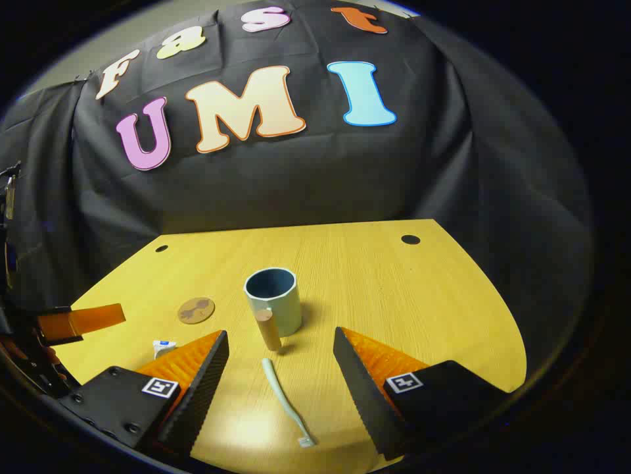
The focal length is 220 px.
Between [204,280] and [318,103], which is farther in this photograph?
[318,103]

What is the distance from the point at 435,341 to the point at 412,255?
10.55 inches

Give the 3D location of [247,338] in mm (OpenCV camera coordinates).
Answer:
(-101, 182, 285)

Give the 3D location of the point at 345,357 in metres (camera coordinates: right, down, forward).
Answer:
(0.023, 0.088, 0.117)

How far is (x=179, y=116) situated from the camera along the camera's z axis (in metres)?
0.52

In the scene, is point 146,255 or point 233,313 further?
point 146,255

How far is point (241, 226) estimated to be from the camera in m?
0.73

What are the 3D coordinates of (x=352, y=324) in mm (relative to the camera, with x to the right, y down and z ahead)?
(64, 154, 306)

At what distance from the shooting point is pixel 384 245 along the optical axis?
0.54 meters

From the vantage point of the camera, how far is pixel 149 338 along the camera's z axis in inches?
9.97

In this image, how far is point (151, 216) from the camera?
692 millimetres

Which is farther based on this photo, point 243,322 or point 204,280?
point 204,280

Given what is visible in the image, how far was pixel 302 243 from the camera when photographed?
590 millimetres

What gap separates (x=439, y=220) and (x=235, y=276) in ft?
2.34

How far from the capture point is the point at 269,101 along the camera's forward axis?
1.770 feet

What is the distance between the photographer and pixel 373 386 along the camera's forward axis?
71 mm

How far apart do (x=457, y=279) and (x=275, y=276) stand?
1.221ft

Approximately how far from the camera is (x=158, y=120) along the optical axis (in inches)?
19.61

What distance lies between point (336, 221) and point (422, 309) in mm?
466

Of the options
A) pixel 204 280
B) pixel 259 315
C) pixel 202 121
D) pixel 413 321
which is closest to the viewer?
pixel 259 315

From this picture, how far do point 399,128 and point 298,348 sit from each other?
0.73 metres

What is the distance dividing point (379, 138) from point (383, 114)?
4.07 inches

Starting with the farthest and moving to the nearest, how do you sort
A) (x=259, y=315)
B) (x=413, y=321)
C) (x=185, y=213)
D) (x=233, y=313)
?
(x=185, y=213) → (x=233, y=313) → (x=413, y=321) → (x=259, y=315)
